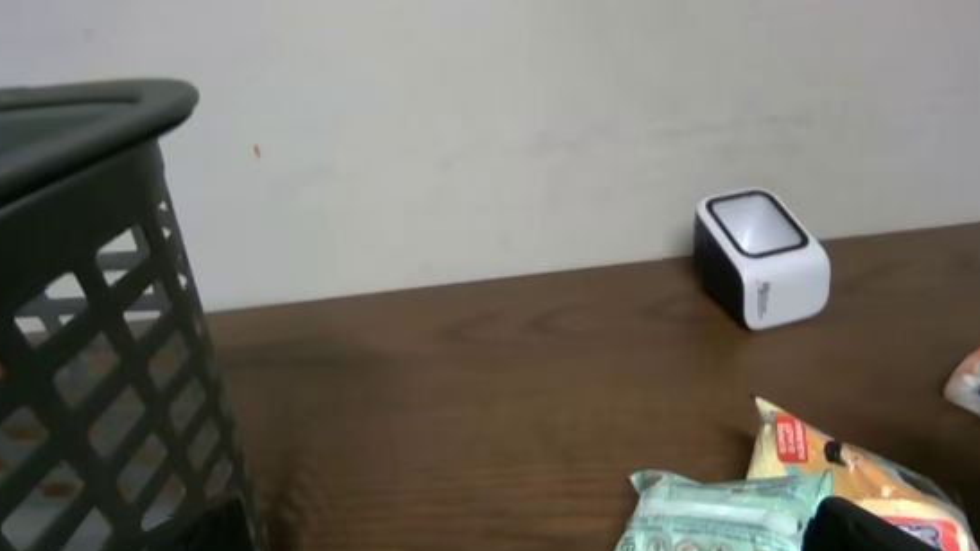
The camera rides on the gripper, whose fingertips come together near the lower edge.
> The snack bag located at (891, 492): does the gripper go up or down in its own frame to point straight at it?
down
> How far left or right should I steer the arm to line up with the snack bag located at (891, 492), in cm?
right: 18.8 centimeters
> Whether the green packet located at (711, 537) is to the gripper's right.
yes
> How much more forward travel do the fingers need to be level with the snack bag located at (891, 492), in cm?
15.7 centimeters
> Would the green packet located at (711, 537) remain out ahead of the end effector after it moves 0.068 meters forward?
yes
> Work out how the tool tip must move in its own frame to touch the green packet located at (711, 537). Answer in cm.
right: 9.8 centimeters, down: 16.0 centimeters and forward: 15.1 centimeters
